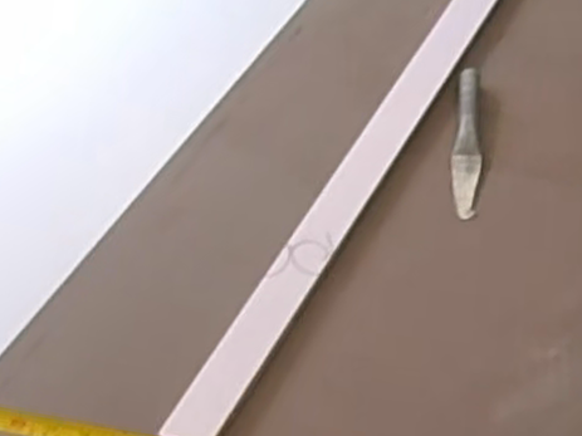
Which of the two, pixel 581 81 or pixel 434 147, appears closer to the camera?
pixel 434 147

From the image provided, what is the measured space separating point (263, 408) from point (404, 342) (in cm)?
16.6

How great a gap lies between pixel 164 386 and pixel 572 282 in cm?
47.5

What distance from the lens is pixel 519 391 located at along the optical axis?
954 millimetres

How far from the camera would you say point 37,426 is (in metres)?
0.70

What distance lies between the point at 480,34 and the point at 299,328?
0.50 m

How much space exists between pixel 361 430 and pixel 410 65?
47.5cm

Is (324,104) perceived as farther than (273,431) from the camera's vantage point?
Yes

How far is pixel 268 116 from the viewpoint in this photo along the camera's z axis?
3.749 feet

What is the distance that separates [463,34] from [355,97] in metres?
0.18

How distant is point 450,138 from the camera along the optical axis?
1105 millimetres

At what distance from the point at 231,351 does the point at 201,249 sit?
0.17 m

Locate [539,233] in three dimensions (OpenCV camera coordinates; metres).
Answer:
(0.289, 0.018, 1.050)

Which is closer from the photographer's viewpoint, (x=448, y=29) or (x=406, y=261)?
(x=406, y=261)

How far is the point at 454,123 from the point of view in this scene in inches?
43.98

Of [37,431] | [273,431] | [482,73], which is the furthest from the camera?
[482,73]

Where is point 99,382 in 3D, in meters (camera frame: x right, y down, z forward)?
(-0.211, 0.182, 1.032)

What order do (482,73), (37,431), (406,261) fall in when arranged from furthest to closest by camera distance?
(482,73)
(406,261)
(37,431)

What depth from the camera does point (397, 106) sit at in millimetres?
1128

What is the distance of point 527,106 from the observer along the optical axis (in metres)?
1.15

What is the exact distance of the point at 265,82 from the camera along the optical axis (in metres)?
1.15

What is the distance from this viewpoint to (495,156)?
1.10 meters

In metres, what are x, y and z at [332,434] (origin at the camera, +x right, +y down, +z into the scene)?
(0.043, 0.221, 0.943)
